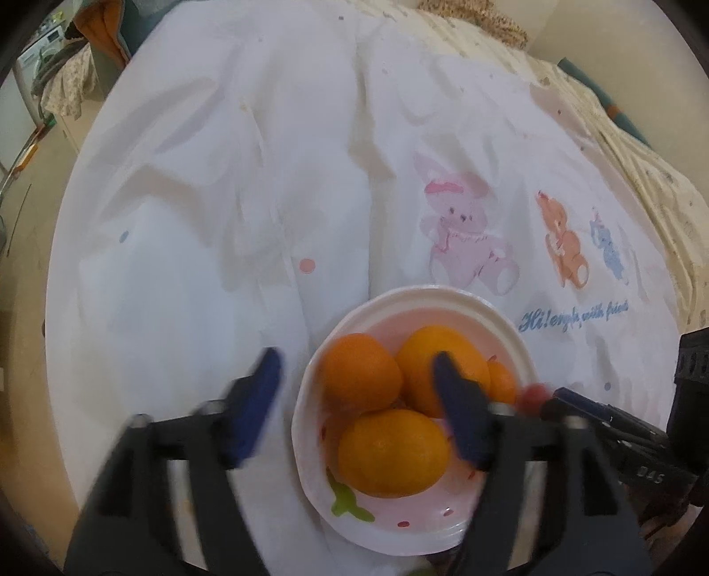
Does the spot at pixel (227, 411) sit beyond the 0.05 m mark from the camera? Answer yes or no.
Yes.

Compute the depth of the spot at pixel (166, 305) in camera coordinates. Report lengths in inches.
5.5 in.

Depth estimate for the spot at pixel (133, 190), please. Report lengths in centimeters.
14.5 cm.

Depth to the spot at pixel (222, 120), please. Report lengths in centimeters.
19.7 cm.

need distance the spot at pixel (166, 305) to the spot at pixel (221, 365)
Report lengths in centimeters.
5.2 cm.

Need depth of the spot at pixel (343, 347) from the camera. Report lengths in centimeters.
13.9 cm.

